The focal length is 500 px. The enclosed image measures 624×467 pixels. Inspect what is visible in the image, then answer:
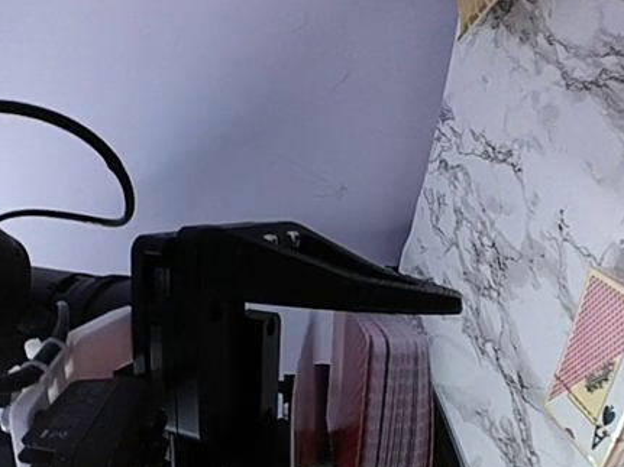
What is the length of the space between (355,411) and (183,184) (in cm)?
49.4

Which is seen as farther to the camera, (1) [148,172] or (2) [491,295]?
(1) [148,172]

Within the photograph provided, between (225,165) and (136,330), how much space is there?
0.436 m

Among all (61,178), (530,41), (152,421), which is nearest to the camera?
(152,421)

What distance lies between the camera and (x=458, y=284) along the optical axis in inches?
17.71

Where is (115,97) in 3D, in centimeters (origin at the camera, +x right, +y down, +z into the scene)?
(-21.9, -15.3, 51.5)

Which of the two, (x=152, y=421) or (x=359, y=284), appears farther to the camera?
(x=359, y=284)

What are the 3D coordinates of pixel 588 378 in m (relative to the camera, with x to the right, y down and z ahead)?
(0.148, 0.076, 0.231)

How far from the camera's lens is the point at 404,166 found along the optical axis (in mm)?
595

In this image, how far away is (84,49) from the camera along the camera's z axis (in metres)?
0.483

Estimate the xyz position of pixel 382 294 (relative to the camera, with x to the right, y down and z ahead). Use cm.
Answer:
(2.1, 1.8, 14.5)

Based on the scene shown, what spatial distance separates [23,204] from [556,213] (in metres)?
0.591

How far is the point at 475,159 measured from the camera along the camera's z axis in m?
0.433

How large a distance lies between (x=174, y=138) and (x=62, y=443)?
1.650 ft

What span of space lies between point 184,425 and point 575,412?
20.9 centimetres

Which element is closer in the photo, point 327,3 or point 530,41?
point 530,41

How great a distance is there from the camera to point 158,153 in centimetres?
55.5

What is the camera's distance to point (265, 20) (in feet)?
1.622

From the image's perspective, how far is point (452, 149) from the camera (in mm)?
482

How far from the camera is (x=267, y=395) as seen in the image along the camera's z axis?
0.192m

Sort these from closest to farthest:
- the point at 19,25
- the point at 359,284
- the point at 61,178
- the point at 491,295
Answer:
the point at 359,284, the point at 491,295, the point at 19,25, the point at 61,178

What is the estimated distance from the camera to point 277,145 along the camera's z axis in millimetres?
567

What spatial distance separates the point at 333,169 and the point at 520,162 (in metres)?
0.270
